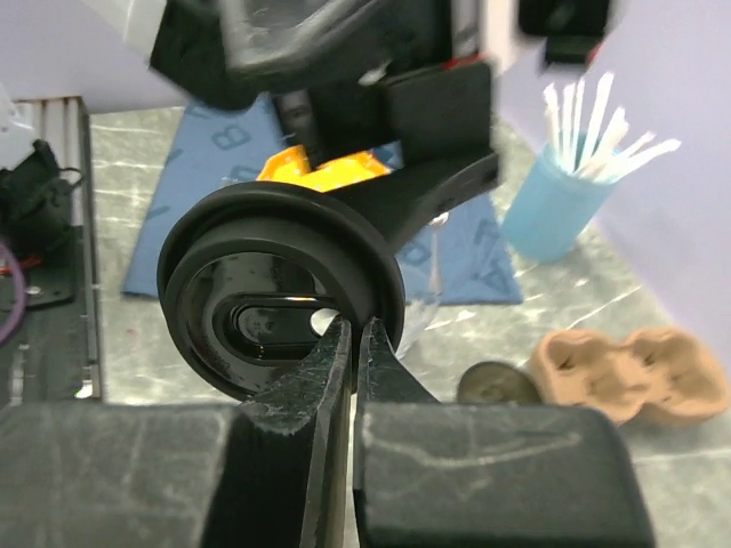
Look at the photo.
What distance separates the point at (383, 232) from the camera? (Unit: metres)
Approximately 0.173 m.
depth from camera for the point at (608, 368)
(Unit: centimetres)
Approximately 50.1 cm.
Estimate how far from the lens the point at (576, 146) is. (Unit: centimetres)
Approximately 59.4 cm.
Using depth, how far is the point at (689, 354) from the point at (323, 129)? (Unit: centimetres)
Approximately 53.0 cm.
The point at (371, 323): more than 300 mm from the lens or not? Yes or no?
No.
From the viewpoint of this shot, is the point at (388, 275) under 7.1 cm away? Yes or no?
No.
